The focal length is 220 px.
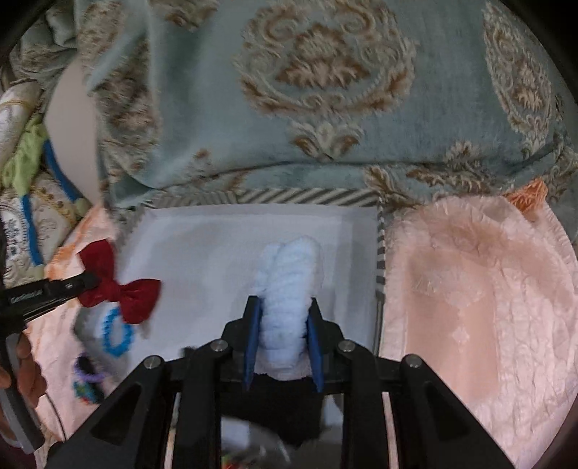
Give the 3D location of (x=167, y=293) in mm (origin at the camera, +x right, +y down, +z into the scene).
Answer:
(-120, 51, 212)

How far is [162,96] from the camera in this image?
21.9 centimetres

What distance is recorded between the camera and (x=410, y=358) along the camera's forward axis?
0.205ft

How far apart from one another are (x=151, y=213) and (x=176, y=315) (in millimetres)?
185

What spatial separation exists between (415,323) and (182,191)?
0.32 m

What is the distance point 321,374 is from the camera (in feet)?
0.21

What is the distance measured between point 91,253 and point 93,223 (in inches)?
13.04

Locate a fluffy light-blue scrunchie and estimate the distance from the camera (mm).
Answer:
[289,285], 110 mm

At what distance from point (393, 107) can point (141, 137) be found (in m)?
0.37

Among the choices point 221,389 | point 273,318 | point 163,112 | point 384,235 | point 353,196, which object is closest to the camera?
point 221,389

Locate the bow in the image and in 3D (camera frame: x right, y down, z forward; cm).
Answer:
(119,289), at (-17.0, 4.6, 18.8)

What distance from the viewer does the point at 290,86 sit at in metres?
0.20

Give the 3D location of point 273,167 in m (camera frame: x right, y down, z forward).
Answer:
(-0.007, -0.094, 0.250)

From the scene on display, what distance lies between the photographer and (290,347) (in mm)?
91

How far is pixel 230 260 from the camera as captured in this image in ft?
0.71

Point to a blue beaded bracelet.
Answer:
(117, 334)

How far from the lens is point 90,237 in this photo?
358 millimetres

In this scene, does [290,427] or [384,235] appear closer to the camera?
[290,427]

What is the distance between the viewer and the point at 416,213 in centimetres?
18.1

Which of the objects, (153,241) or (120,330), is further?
(153,241)
